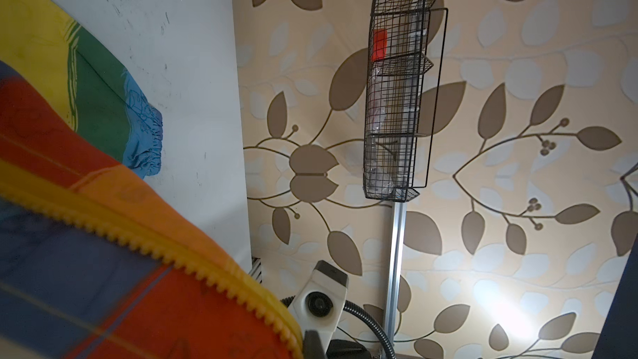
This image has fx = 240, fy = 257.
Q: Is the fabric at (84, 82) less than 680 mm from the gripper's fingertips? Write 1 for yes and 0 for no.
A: 1
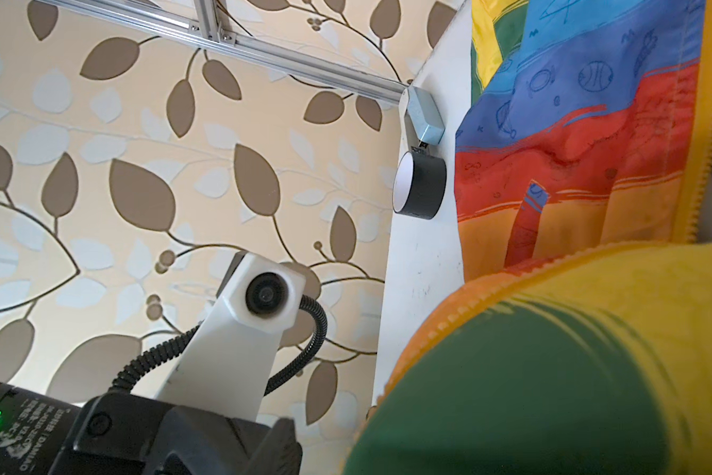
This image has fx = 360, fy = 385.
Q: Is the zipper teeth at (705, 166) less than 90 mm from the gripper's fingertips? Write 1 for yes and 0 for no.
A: 0
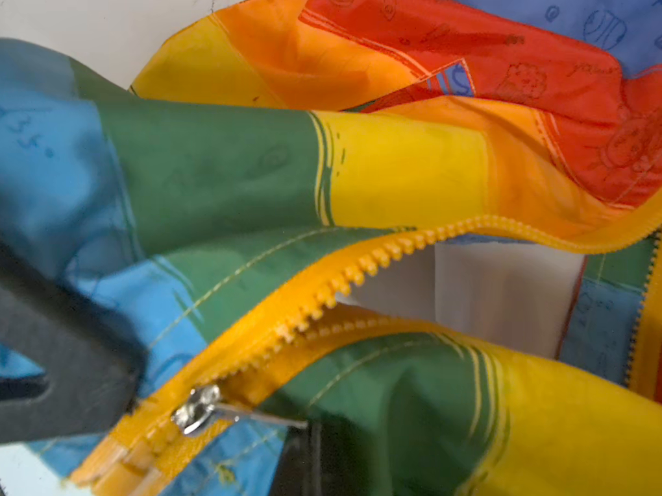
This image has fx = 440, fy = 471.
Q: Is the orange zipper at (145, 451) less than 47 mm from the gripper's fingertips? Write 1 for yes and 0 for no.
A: 1
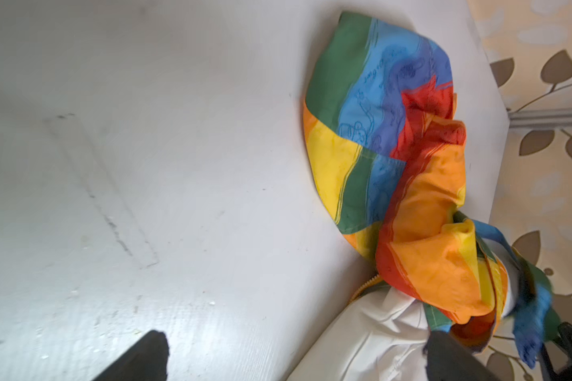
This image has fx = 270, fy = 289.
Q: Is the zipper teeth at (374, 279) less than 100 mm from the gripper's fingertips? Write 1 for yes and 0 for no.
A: 0
